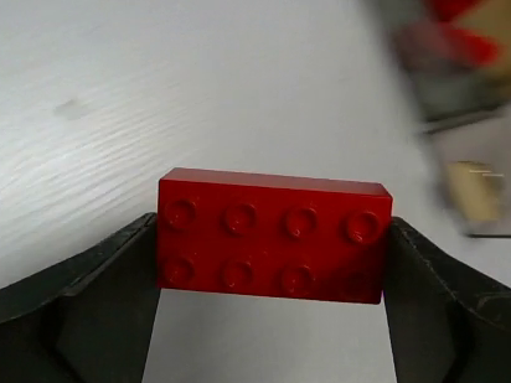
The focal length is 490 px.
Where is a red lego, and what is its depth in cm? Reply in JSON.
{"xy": [267, 236], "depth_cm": 13.1}
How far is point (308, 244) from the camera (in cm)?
13.2
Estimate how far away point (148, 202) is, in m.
0.22
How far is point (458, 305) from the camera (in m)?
0.08
